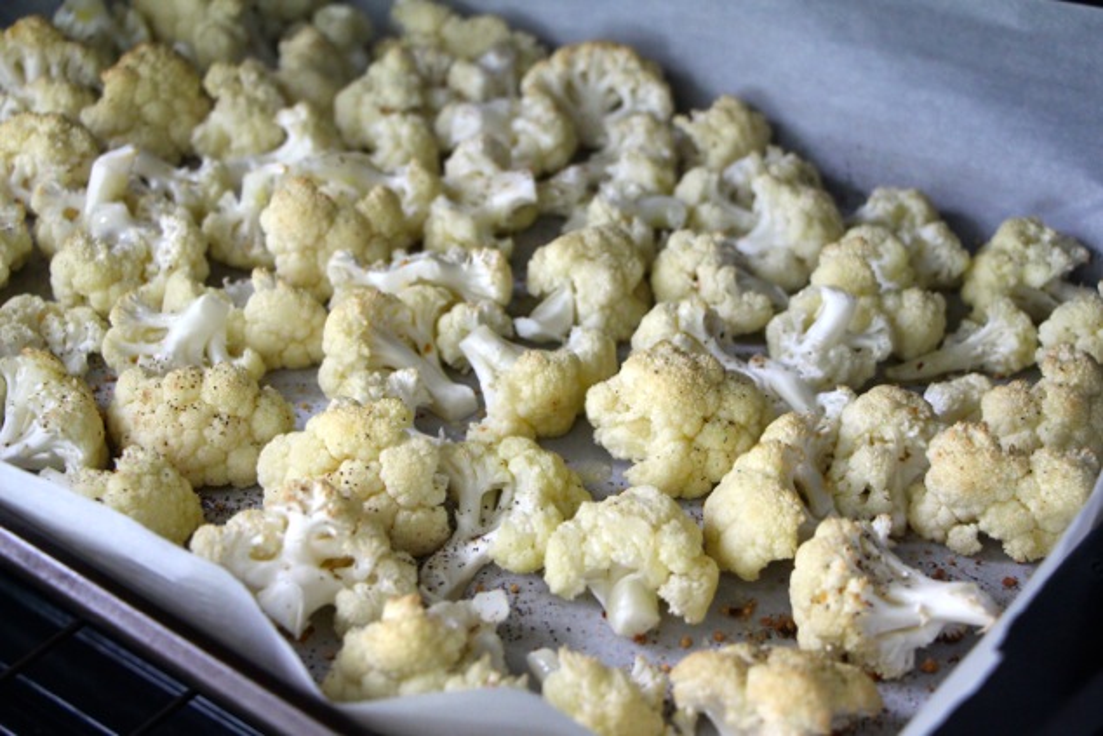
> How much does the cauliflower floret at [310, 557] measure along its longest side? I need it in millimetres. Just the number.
52
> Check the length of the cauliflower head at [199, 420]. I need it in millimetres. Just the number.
47
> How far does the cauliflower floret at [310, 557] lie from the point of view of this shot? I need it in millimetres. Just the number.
443
